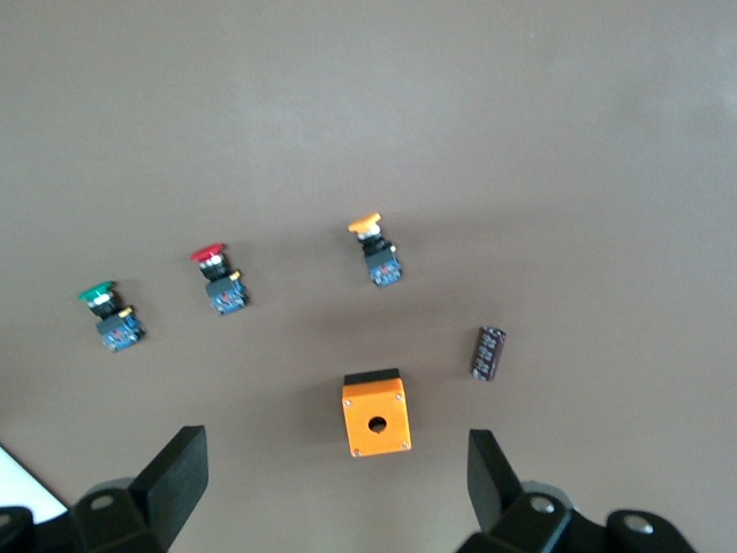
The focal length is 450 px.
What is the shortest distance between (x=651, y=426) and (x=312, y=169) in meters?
0.562

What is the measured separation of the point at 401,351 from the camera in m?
0.564

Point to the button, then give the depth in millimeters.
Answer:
[109, 317], 514 millimeters

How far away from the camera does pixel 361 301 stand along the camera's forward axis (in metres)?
0.547

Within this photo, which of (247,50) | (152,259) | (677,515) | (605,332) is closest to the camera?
(247,50)

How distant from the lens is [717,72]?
0.497m

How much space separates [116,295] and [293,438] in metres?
0.284

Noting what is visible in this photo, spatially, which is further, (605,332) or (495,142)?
(605,332)

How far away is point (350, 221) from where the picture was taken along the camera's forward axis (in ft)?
1.717

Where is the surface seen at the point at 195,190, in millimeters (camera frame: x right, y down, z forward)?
(-202, -100, 509)

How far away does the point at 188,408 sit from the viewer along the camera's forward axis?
1.879ft

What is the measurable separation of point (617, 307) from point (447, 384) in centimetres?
23.6

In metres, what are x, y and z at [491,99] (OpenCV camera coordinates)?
(0.134, -0.200, 0.496)

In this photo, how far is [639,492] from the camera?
0.626 m

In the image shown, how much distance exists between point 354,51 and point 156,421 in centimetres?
51.4

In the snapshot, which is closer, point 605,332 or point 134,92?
point 134,92

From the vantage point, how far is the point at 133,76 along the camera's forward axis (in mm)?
479

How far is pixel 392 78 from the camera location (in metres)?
0.488
